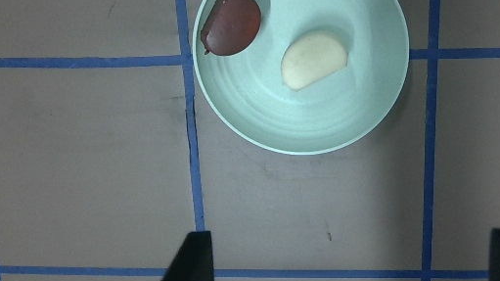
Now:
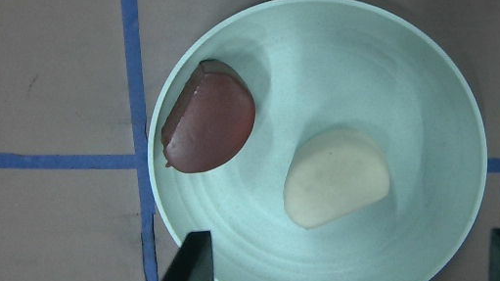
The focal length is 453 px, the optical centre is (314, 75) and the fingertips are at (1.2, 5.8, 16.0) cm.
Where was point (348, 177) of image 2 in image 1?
[321, 54]
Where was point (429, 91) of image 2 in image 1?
[372, 4]
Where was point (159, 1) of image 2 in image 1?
out of view
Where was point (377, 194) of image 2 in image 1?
[339, 65]
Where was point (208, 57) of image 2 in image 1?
out of view
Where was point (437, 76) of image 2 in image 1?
out of view
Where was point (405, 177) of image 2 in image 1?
[360, 63]
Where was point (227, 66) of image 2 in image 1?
out of view
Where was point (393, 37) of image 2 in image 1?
out of view
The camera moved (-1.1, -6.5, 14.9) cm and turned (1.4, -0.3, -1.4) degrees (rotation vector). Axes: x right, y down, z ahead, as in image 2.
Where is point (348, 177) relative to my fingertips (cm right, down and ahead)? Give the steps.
Same point in image 1: (321, 54)
Lens distortion: small
Corrected for the turn = (321, 54) rotated by (-1.4, 0.3, 1.4) degrees = (324, 65)
Parallax in y = 65 - 177 = -112 px
Pixels from centre = 65 - 75 = -10 px
Depth = (focal length * move down - pixels from centre * move ahead) / parallax = (453 * (-6.5) - (-10) * 14.9) / (-112) = (-2944.5 - (-149)) / (-112) = -2795.5 / (-112) = 25.0 cm
Right of the camera = (x - centre x) * depth / focal length = (348 - 314) * 25.0 / 453 = 1.9 cm
Down from the camera = (y - centre y) * depth / focal length = (177 - 75) * 25.0 / 453 = 5.6 cm
Offset = (right, down, depth) - fingertips = (1.9, 5.6, 25.0) - (1.2, 5.8, 16.0) = (0.7, -0.2, 9.0) cm
If I closed now, would that point be between the fingertips? no
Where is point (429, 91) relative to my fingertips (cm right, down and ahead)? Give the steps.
Same point in image 1: (372, 4)
Lens distortion: small
Corrected for the turn = (372, 4) rotated by (-1.4, 0.3, 1.4) degrees = (376, 17)
Parallax in y = 17 - 91 = -74 px
Pixels from centre = 17 - 75 = -58 px
Depth = (focal length * move down - pixels from centre * move ahead) / parallax = (453 * (-6.5) - (-58) * 14.9) / (-74) = (-2944.5 - (-864.2)) / (-74) = -2080.3 / (-74) = 28.1 cm
Right of the camera = (x - centre x) * depth / focal length = (429 - 314) * 28.1 / 453 = 7.1 cm
Down from the camera = (y - centre y) * depth / focal length = (91 - 75) * 28.1 / 453 = 1.0 cm
Offset = (right, down, depth) - fingertips = (7.1, 1.0, 28.1) - (1.2, 5.8, 16.0) = (5.9, -4.8, 12.1) cm
If I closed now, would that point be between the fingertips? no
